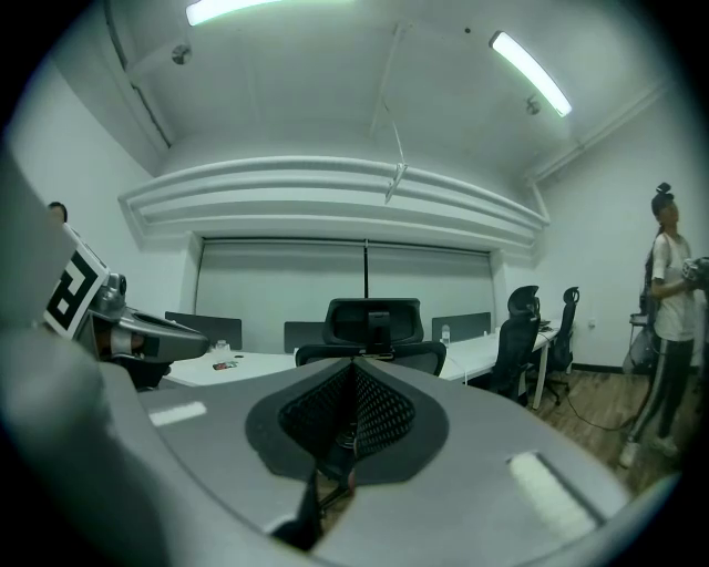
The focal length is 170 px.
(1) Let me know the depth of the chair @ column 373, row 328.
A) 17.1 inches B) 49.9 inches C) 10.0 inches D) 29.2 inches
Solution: A
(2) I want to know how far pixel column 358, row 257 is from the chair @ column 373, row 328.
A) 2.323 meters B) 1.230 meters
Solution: B
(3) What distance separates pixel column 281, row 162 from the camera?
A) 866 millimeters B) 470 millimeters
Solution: A
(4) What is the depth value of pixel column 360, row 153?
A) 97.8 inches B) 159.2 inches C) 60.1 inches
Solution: C
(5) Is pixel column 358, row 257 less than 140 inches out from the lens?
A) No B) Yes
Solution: B
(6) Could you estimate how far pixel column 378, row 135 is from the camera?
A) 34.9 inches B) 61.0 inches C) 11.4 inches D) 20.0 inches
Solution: B
